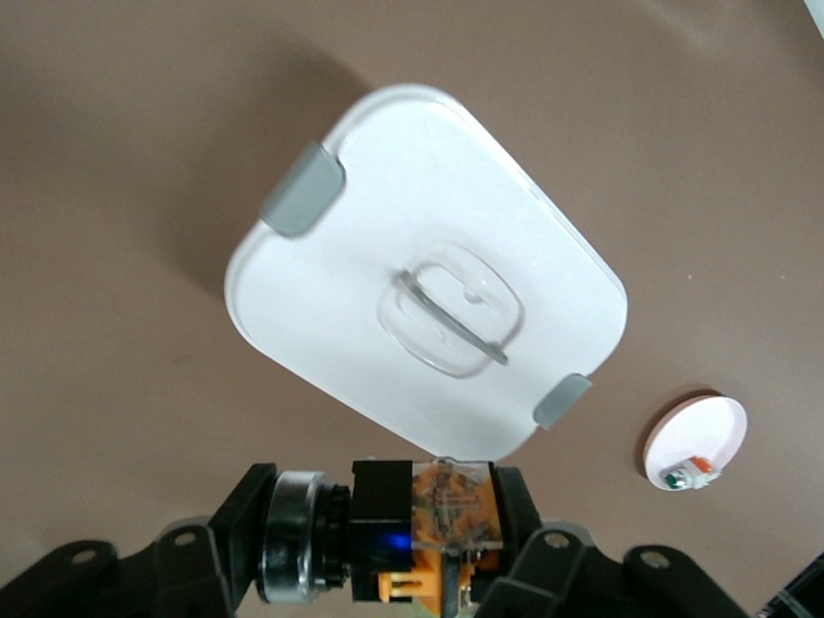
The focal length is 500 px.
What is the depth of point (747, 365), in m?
0.778
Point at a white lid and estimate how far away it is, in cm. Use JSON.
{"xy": [442, 296], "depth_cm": 40.5}
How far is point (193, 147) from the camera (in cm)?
45.1
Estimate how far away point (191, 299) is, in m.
0.507
